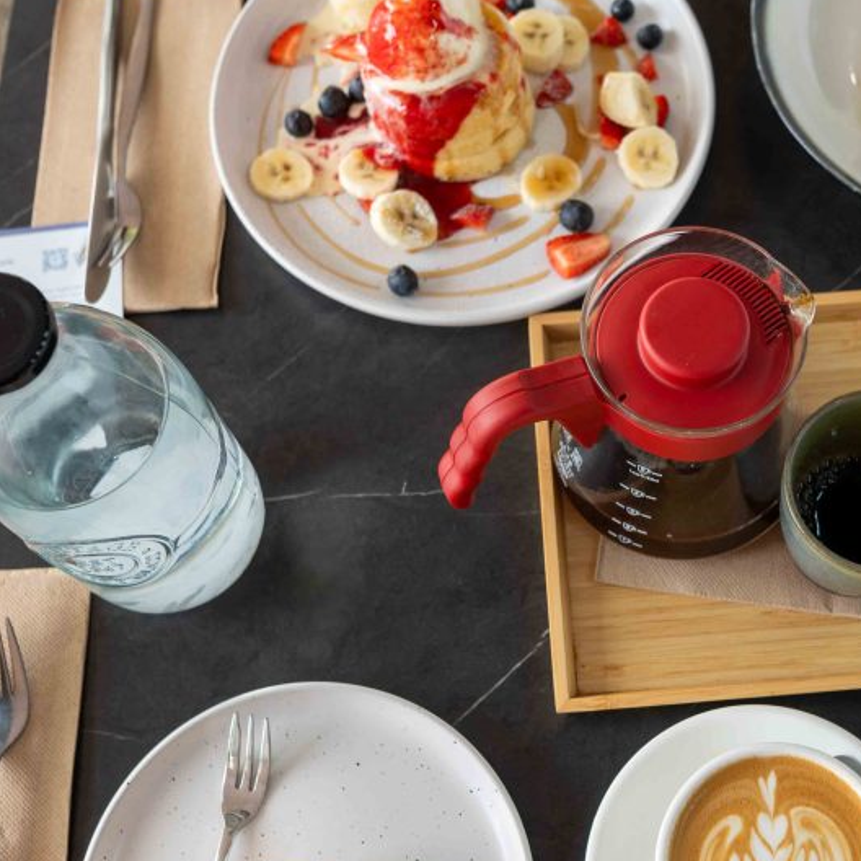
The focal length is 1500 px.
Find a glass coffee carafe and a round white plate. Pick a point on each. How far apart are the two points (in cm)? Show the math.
Glass coffee carafe: at (662, 395), depth ≈ 59.7 cm
Round white plate: at (338, 829), depth ≈ 69.0 cm
Offset across the image ≈ 24.1 cm
Depth offset = 69.0 − 59.7 = 9.3 cm
Distance = √(offset across the image² + depth offset²) = √(24.1² + 9.3²) = 25.8 cm
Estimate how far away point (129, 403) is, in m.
0.709
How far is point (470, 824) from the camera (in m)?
0.689
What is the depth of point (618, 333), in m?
0.602
